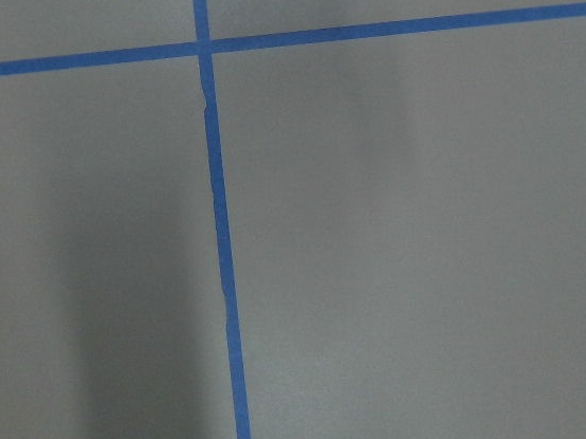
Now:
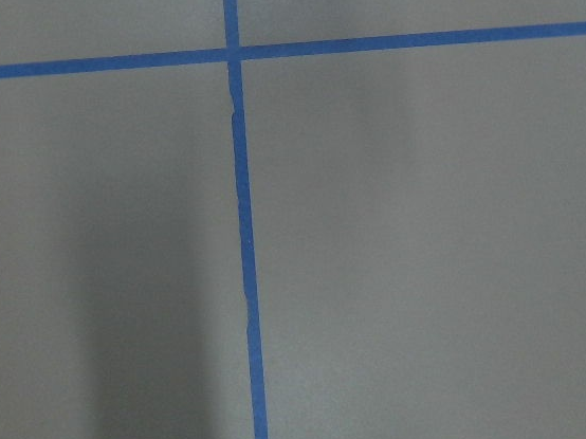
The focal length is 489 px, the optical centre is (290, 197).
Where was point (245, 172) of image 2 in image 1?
[220, 168]
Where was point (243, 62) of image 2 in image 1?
[214, 56]
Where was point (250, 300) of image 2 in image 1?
[228, 298]
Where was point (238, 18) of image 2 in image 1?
[208, 11]
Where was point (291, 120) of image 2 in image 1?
[265, 113]
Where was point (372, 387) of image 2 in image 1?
[355, 381]
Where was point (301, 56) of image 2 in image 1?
[273, 48]
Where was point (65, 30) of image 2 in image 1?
[31, 28]
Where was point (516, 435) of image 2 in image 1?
[502, 425]
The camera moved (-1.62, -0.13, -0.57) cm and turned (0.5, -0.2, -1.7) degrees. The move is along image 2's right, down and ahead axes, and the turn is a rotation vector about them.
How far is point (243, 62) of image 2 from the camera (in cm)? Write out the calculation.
Same point in image 1: (214, 56)
Lens distortion: small
Corrected for the turn = (214, 56) rotated by (-0.5, 0.2, 1.7) degrees = (220, 59)
Parallax in x = 220 - 243 = -23 px
Pixels from centre = 220 - 290 = -70 px
Depth = (focal length · move right - pixels from centre · move ahead) / parallax = (489 · (-1.62) - (-70) · (-0.57)) / (-23) = (-792.18 - 39.9) / (-23) = -832.08 / (-23) = 36.2 cm
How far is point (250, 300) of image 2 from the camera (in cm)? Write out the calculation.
Same point in image 1: (228, 298)
Lens distortion: small
Corrected for the turn = (228, 298) rotated by (-0.5, 0.2, 1.7) degrees = (227, 301)
Parallax in x = 227 - 250 = -23 px
Pixels from centre = 227 - 290 = -63 px
Depth = (focal length · move right - pixels from centre · move ahead) / parallax = (489 · (-1.62) - (-63) · (-0.57)) / (-23) = (-792.18 - 35.91) / (-23) = -828.09 / (-23) = 36.0 cm
